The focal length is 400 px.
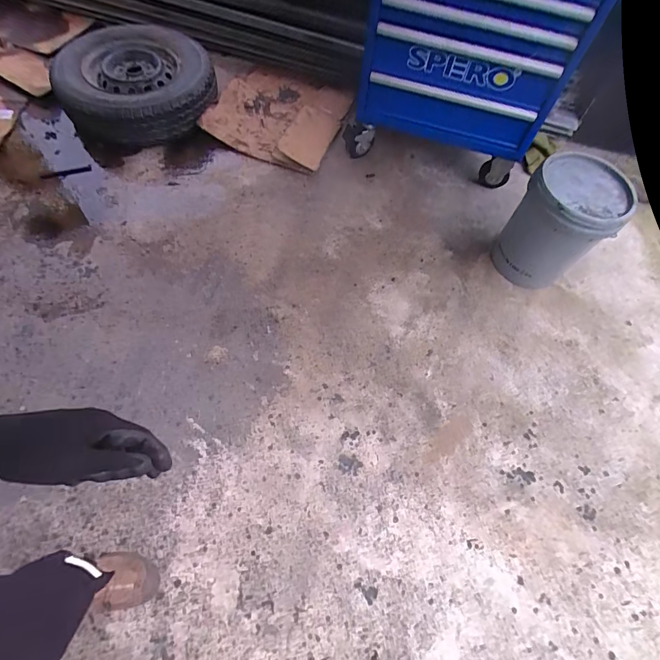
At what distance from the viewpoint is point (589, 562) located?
104.5 cm

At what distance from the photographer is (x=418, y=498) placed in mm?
1098

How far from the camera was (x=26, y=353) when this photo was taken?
48.07 inches

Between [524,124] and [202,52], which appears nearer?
[524,124]

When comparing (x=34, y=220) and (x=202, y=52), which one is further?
(x=202, y=52)

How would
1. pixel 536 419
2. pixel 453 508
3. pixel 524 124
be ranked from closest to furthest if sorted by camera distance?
pixel 453 508, pixel 536 419, pixel 524 124

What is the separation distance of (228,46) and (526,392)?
184.8 cm

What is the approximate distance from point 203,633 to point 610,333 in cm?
148.6

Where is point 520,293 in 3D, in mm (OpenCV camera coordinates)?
(673, -129, 1381)

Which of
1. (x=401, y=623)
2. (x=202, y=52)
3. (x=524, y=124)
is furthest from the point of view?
(x=202, y=52)

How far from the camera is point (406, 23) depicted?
3.732ft

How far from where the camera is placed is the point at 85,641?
925 millimetres

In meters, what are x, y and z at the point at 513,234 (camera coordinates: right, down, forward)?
(0.632, -0.327, 1.342)

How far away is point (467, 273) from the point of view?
1.41 m

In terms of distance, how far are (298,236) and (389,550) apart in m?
1.05

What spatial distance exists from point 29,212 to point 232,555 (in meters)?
1.34

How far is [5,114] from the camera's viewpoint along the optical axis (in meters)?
1.58

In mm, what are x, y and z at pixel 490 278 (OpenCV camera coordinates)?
(581, -186, 1412)

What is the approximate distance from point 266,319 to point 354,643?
896mm

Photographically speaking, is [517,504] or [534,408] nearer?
[517,504]

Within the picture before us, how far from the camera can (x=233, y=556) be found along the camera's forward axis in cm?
101.7

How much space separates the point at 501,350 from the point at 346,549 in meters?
0.77

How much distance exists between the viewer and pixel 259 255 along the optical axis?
4.698 feet
